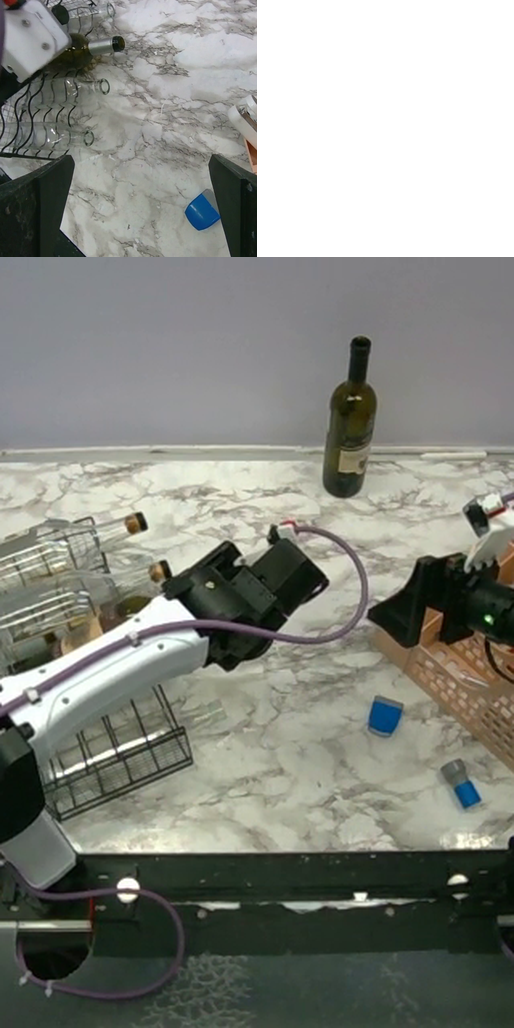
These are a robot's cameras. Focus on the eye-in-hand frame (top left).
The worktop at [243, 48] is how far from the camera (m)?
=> 0.375 meters or so.
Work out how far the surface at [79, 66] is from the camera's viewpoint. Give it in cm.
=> 50.2 centimeters, roughly.
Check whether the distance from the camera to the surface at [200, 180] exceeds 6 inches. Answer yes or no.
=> Yes.
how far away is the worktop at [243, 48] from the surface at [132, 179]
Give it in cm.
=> approx 29.6 centimeters
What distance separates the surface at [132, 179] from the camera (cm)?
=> 41.8 centimeters or so.
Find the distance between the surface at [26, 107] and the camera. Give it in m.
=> Around 0.604 meters.
